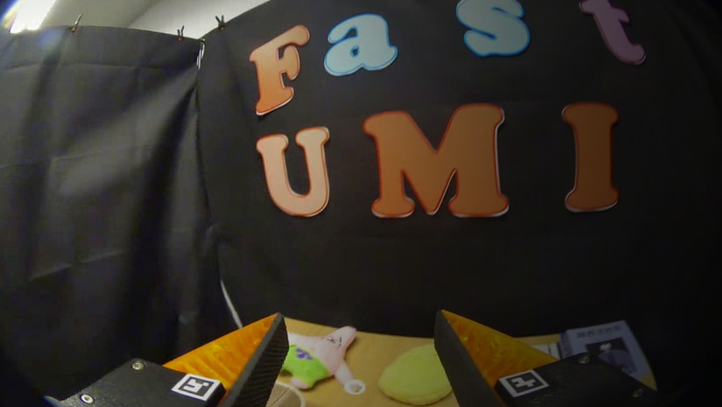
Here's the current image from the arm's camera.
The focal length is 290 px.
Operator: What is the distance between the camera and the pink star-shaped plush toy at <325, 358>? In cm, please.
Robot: 54.3
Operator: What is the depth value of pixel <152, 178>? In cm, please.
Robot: 85.6
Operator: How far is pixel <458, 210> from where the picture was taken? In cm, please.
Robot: 72.4
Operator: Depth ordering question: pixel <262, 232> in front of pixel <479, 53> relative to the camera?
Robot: nope
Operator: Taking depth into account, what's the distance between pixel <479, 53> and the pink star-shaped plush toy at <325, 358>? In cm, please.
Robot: 94.3
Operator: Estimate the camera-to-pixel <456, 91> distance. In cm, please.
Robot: 67.5
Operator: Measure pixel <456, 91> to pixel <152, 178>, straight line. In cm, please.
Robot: 106.3
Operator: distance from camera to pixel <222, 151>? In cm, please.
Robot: 105.4
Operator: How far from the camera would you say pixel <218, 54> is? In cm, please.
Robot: 101.1
